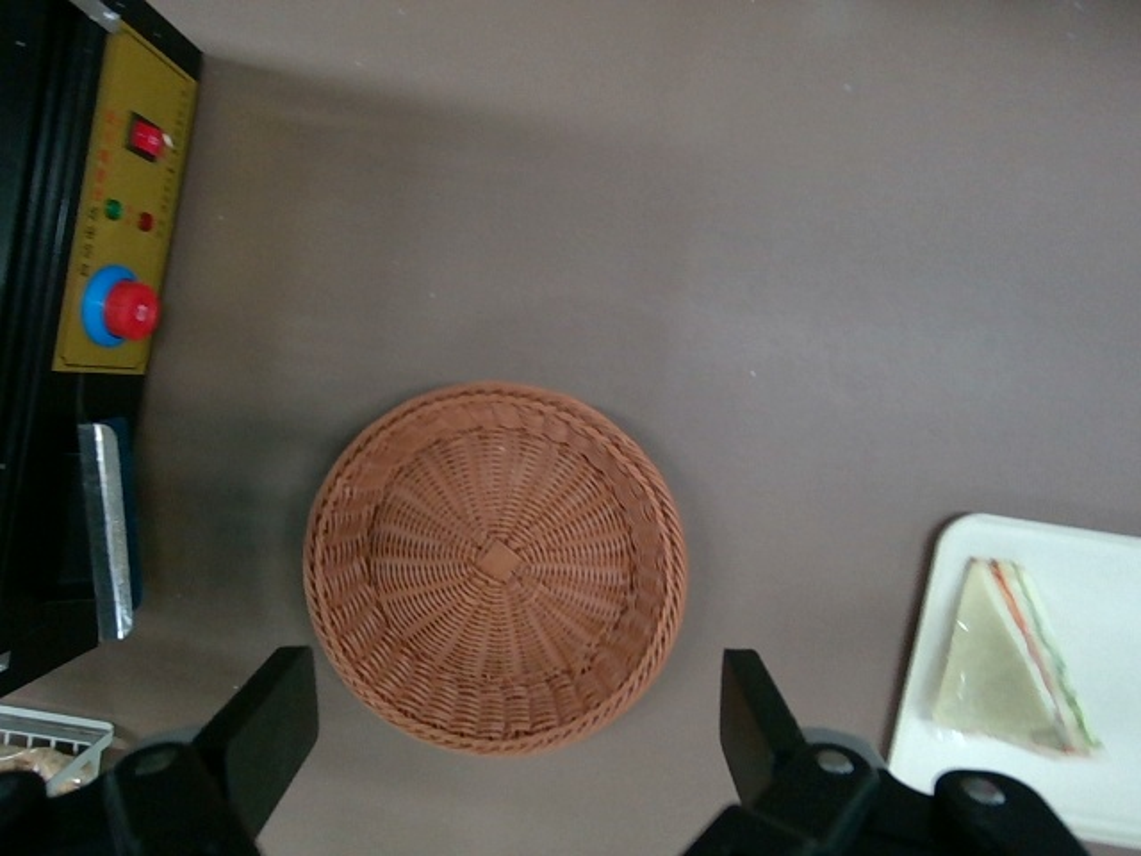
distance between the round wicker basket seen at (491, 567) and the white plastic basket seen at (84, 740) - 37.7 cm
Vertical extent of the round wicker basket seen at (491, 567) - 5.5 cm
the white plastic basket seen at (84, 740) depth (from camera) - 58.0 cm
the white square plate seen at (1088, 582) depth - 57.3 cm
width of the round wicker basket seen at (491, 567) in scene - 29.3 cm
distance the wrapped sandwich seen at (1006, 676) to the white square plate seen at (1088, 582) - 10.4 cm
